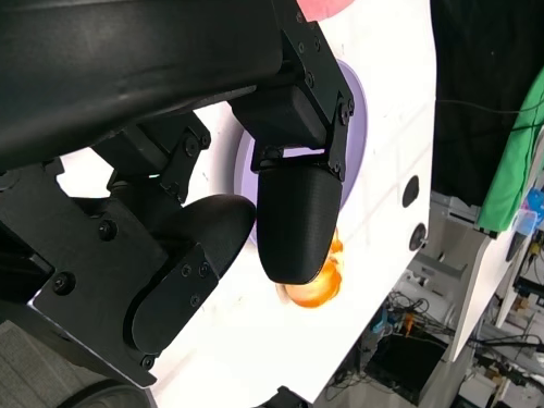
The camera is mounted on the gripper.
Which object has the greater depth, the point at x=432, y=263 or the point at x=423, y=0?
the point at x=432, y=263
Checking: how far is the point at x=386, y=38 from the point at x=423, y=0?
93 mm
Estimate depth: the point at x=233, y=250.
126 mm
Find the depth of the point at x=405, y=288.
2503 mm
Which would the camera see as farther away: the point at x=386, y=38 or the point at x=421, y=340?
the point at x=421, y=340
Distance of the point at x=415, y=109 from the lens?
623 mm
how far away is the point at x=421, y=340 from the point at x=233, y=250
2644 mm
